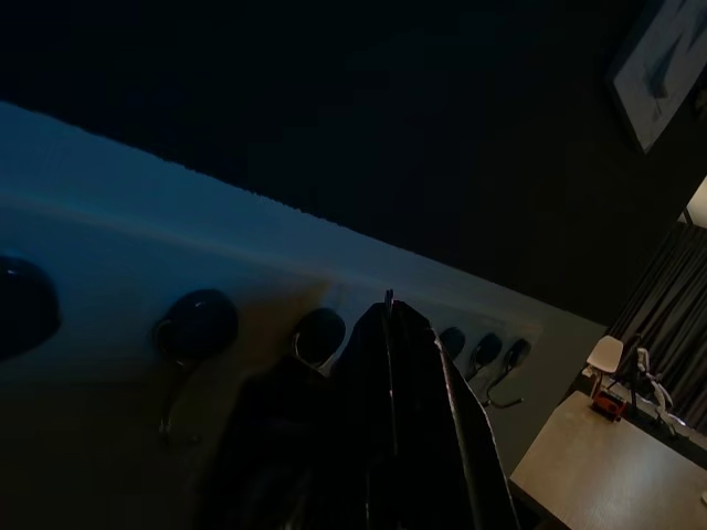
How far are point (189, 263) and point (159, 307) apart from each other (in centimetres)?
1.3

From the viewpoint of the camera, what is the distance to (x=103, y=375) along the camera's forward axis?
105mm

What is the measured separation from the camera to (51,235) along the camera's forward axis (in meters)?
0.09

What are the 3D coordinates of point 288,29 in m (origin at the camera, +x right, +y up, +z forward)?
(-0.016, 0.054, 0.103)

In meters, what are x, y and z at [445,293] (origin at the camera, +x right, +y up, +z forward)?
(0.038, -0.013, 0.195)

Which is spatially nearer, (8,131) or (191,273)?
(8,131)

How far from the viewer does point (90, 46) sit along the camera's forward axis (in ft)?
0.26

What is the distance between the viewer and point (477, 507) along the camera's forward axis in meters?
0.06

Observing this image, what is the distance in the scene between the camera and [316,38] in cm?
10.8

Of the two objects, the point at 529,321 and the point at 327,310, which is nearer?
the point at 327,310

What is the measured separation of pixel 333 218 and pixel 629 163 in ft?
0.75

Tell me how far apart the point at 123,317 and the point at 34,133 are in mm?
42

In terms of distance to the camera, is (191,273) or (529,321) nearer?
(191,273)

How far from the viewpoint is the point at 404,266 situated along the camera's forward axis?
6.56 inches

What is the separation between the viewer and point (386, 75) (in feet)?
0.41

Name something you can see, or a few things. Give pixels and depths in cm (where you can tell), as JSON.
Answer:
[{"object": "hook knobs", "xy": [199, 322], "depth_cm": 11.2}, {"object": "pale table", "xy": [603, 463]}]

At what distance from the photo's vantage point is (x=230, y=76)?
3.87 inches

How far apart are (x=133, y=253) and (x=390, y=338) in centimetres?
5.9
